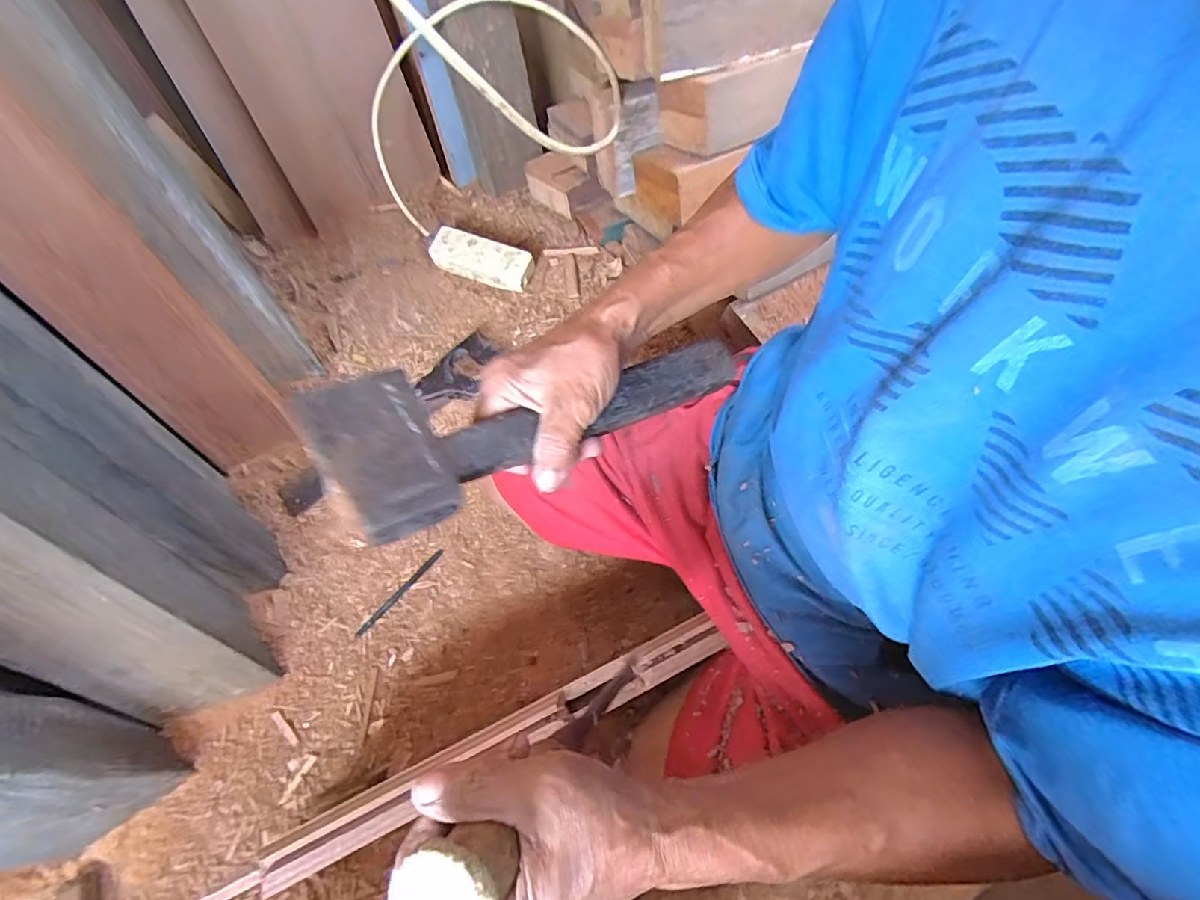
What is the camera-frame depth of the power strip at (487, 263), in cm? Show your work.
Edge pixels: (430, 243), (530, 276)
Actual span parallel to the image plane: about 16.6 cm
Span in pixels = sqrt((530 - 430)^2 + (276 - 243)^2) = 105 px
Focal length: about 540 px
Depth = focal length * actual span / span in pixels = 540 * 16.6 / 105 = 85.4 cm
